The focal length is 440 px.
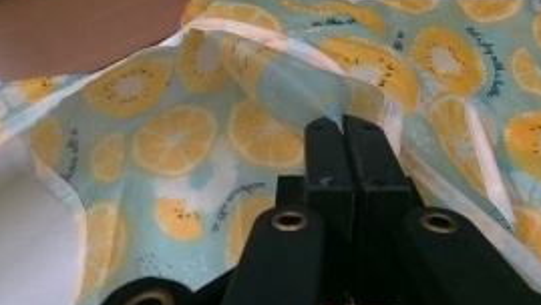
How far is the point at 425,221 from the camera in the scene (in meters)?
0.070

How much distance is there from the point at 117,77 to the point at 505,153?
195 mm

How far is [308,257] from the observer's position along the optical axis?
0.063m

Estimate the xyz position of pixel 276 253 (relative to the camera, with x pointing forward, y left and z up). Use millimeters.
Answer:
(65, -1, -15)

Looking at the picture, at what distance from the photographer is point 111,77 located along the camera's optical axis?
0.654 ft

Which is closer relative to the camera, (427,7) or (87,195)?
(87,195)

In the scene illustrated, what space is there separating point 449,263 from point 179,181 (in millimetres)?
165

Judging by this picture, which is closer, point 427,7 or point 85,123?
point 85,123

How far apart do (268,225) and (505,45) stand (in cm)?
24.9

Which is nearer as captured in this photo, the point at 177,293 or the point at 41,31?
the point at 177,293

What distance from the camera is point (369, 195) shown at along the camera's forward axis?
7.6cm

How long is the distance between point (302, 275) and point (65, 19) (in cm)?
23.7

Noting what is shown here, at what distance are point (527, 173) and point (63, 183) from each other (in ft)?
0.758

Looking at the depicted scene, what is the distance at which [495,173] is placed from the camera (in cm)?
20.2

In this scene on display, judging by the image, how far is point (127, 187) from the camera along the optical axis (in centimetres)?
21.4

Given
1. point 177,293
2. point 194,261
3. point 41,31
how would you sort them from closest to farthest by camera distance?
1. point 177,293
2. point 194,261
3. point 41,31

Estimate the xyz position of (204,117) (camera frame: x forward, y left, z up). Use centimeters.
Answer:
(20.9, 3.1, 1.7)

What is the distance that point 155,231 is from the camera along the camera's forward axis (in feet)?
0.668

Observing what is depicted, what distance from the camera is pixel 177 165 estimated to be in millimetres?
212

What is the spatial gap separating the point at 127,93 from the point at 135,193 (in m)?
0.048

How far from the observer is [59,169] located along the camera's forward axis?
0.217m

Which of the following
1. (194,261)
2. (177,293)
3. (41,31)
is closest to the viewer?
(177,293)

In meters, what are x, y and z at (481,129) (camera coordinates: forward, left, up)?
(0.220, -0.109, 0.012)
